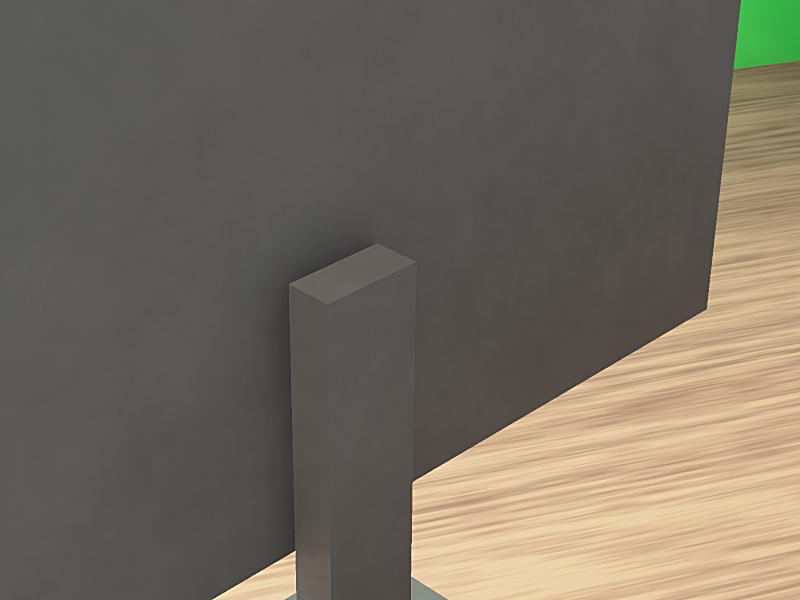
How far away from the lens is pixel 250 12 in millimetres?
711

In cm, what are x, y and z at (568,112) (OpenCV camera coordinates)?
(8.4, -9.4, 89.2)

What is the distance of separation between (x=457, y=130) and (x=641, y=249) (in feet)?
0.643

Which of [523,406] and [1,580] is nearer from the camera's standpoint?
[1,580]

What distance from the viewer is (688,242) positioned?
3.357 ft

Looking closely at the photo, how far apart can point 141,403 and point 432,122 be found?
0.189 meters

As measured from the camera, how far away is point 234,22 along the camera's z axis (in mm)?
707

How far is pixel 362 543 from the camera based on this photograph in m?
0.853

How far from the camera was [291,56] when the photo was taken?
73.7 centimetres

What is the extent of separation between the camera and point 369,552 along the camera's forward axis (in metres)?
0.860

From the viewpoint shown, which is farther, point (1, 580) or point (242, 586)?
point (242, 586)

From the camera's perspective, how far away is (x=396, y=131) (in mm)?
802

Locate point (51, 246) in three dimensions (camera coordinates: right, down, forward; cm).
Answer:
(-13.3, -2.0, 68.1)

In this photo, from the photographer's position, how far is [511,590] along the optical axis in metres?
1.041

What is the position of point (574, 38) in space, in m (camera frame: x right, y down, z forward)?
(0.086, -0.128, 0.873)

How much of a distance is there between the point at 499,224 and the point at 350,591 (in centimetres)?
19.4

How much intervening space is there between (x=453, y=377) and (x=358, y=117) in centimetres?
17.8

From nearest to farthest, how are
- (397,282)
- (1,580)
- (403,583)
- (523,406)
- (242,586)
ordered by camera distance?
(1,580) → (397,282) → (403,583) → (523,406) → (242,586)

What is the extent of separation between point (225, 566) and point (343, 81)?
234mm

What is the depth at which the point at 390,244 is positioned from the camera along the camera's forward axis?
82.8 cm

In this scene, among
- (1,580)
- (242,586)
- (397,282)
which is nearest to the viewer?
(1,580)

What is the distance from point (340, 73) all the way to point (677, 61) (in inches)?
10.03

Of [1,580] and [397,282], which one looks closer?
[1,580]
